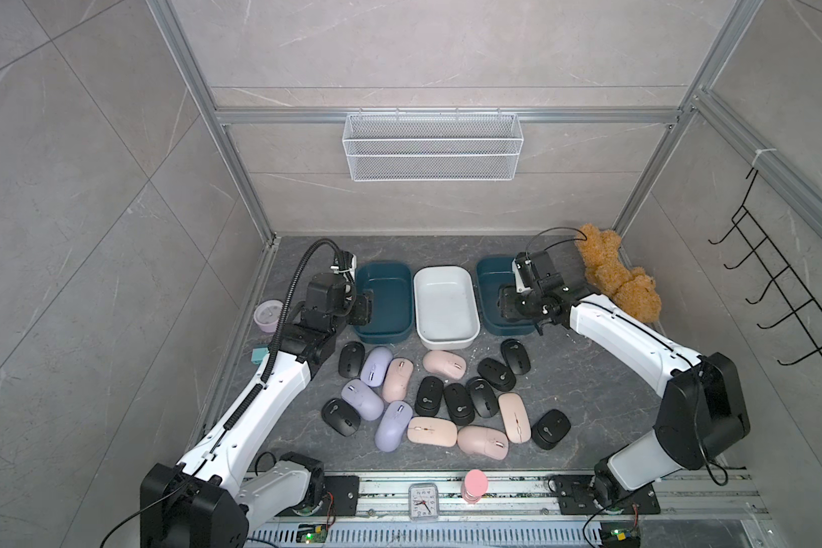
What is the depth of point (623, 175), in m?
1.103
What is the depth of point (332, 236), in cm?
122.0
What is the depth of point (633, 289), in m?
0.971
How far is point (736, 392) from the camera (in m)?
0.455
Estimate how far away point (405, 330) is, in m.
0.925
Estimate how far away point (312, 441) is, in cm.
82.3
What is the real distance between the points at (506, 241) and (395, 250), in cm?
37.0
